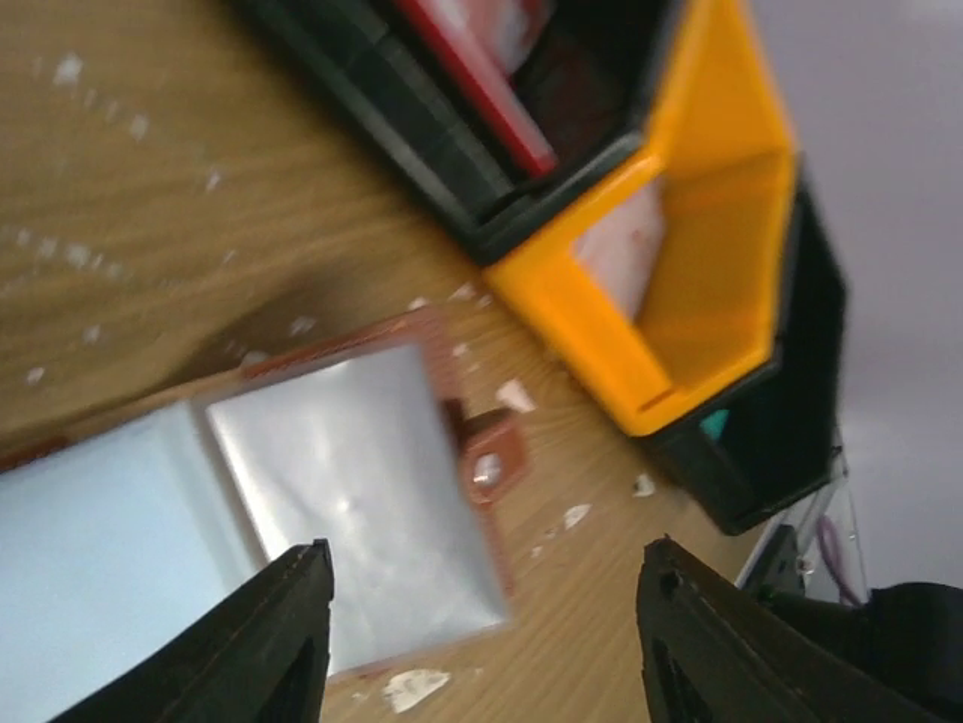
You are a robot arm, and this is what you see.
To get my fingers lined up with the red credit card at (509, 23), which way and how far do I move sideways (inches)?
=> right: 0.5
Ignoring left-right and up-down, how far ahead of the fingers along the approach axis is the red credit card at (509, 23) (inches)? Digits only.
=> 8.5
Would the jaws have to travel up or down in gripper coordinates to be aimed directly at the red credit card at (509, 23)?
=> up
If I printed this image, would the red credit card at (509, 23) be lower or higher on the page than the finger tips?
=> higher
